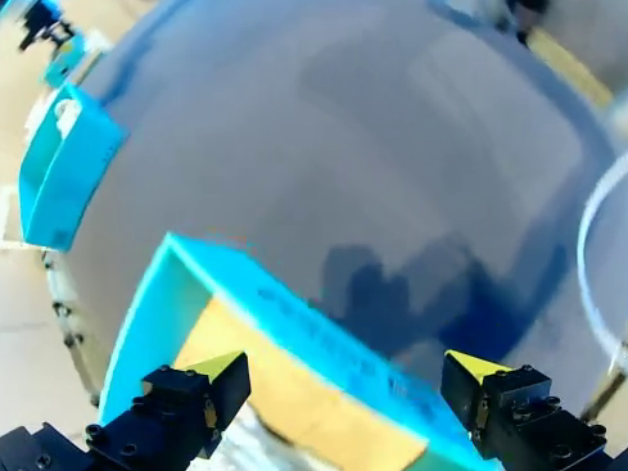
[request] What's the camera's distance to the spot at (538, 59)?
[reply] About 0.312 meters from the camera.
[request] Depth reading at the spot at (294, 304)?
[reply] Roughly 0.282 meters from the viewpoint.
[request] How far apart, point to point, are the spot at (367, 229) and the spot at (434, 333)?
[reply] Straight line: 0.150 meters.
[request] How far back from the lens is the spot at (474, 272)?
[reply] About 0.286 meters.
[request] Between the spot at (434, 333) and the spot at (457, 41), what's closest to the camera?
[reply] The spot at (434, 333), by the look of it.
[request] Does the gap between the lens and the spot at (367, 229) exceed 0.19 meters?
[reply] Yep.
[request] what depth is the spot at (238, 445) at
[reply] The depth is 0.237 meters.
